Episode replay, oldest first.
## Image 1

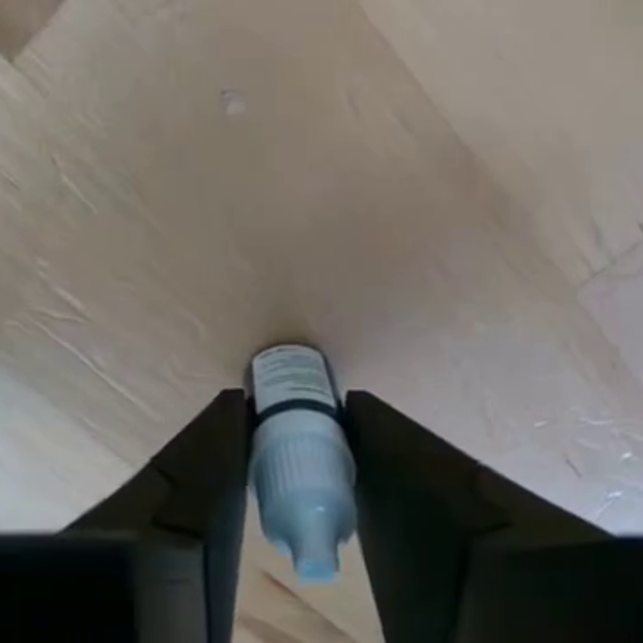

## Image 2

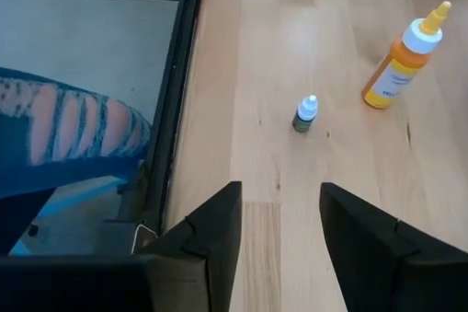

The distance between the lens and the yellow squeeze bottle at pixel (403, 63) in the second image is 26 centimeters.
